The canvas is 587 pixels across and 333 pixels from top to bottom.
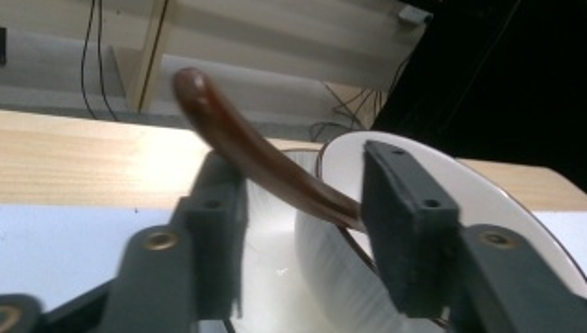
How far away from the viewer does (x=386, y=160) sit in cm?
9.4

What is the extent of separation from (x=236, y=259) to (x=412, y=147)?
15.1 centimetres

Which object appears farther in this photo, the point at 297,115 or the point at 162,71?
the point at 297,115

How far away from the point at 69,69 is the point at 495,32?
1.433m

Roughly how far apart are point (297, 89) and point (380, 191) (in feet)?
6.156

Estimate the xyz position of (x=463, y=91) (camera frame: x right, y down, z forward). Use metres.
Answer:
(0.581, -0.259, 1.406)

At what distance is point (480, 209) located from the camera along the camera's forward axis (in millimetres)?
200

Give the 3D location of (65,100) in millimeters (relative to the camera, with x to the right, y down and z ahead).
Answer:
(-735, -212, 1238)

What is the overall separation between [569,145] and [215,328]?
1.324 meters

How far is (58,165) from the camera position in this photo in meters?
0.218

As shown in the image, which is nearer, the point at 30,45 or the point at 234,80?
the point at 30,45

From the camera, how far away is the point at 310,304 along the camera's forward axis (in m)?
0.183

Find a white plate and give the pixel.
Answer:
(513,224)

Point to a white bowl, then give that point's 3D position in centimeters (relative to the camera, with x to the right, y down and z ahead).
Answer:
(337, 269), at (1.4, 3.3, 13.1)

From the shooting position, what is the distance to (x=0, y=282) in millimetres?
138

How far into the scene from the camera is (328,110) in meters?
2.021

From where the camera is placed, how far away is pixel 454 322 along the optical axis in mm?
76

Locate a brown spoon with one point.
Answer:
[254,150]

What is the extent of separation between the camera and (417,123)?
1.446m

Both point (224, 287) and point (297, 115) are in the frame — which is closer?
point (224, 287)
